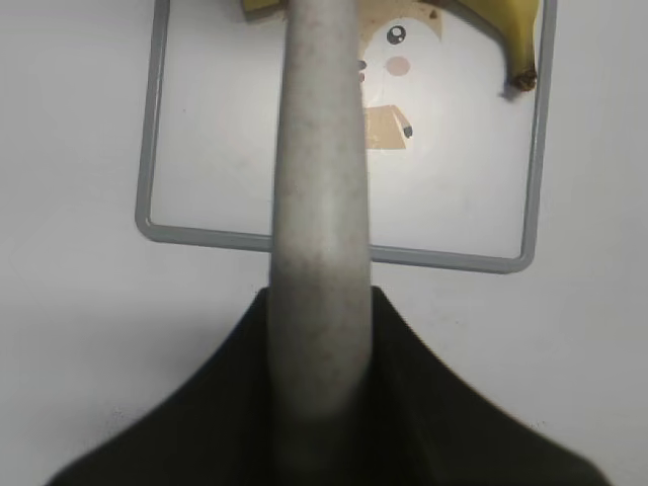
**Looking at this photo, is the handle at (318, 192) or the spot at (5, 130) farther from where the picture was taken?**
The spot at (5, 130) is deeper.

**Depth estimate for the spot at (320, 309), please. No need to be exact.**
Its depth is about 87 mm.

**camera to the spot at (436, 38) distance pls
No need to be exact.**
That's 278 mm.

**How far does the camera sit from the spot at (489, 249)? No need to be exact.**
It's roughly 282 mm from the lens.

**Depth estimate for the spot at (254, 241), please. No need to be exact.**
Close to 277 mm.

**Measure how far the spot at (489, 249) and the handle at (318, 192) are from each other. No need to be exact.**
~215 mm

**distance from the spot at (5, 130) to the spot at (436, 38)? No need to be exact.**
It's about 242 mm.

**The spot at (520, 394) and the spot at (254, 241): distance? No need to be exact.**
177 mm or so.

